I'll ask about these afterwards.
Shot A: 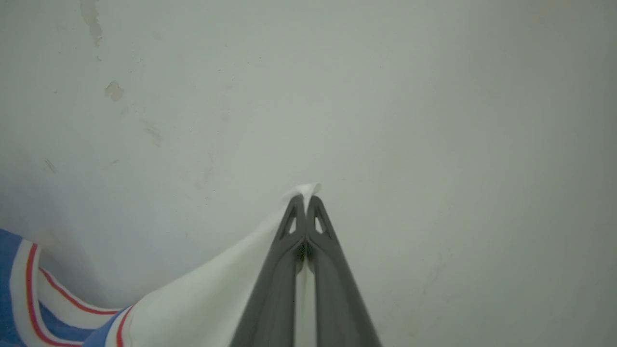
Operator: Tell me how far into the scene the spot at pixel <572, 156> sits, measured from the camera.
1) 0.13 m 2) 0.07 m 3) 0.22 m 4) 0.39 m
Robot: 3
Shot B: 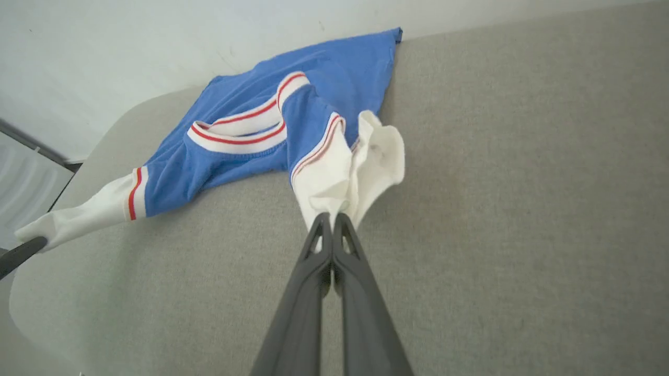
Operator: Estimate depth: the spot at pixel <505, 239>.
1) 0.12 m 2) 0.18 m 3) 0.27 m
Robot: 2
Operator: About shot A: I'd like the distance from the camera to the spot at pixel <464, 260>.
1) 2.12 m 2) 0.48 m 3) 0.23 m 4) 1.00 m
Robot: 3
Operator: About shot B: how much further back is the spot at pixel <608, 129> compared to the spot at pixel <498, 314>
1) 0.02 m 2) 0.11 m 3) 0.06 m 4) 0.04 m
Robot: 4
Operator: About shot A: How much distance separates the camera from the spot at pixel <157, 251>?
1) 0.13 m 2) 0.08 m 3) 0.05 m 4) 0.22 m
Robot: 4
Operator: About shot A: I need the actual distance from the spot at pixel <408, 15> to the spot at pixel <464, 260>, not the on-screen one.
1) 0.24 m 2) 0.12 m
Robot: 1
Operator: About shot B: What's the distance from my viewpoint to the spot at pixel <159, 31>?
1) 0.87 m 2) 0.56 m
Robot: 2
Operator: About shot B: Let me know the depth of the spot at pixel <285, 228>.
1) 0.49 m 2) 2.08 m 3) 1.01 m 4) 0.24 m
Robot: 4
